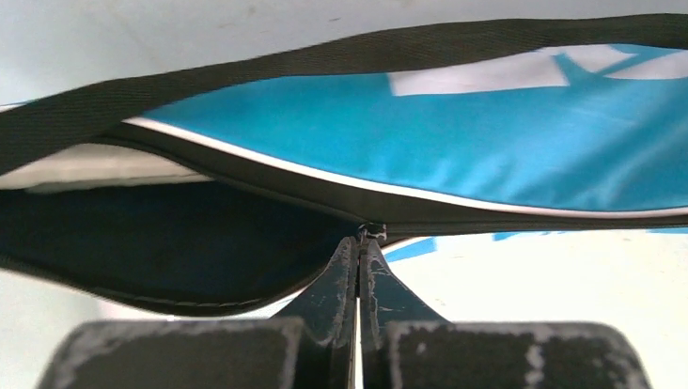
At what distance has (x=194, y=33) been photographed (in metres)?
0.30

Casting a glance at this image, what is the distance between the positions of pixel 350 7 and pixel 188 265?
0.22 metres

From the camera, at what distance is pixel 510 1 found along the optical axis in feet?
0.99

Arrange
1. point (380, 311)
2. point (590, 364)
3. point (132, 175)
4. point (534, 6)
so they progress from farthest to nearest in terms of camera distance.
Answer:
point (534, 6), point (132, 175), point (380, 311), point (590, 364)

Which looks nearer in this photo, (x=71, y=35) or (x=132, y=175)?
(x=132, y=175)

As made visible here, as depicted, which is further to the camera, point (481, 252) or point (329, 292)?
point (481, 252)

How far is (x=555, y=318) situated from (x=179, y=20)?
0.38 m

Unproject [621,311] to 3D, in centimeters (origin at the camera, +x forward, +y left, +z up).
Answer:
(32.1, -23.1, -9.7)

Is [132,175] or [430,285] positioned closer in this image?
[132,175]

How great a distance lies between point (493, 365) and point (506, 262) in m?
0.31

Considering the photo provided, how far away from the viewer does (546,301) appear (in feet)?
1.05

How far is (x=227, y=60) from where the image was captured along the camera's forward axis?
0.31 m

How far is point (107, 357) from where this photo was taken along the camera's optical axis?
33 mm

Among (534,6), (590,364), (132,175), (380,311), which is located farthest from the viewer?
(534,6)

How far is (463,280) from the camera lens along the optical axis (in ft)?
1.04

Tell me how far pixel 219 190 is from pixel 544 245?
0.25 meters

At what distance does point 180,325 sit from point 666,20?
387 millimetres

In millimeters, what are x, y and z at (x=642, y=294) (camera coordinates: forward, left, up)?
(320, -248, -83)

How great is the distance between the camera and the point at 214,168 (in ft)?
0.65

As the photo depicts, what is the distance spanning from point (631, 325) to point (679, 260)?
67 millimetres

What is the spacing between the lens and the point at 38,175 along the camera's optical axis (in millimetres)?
202

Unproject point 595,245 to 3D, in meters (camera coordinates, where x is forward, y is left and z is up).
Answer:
(0.316, -0.204, -0.042)

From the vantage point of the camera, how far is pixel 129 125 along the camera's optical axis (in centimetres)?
19.6
